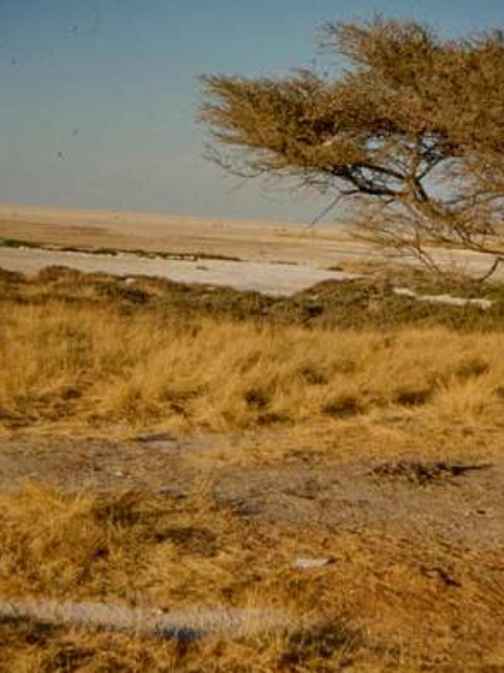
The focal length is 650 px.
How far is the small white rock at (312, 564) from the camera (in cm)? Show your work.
Edges: (292, 563), (330, 563)
Actual size ≈ 24.5 cm
Size in the image = 330 − 292 = 38 px
Depth = focal length × actual size ÷ size in the image = 650 × 24.5 ÷ 38 = 419.1 cm
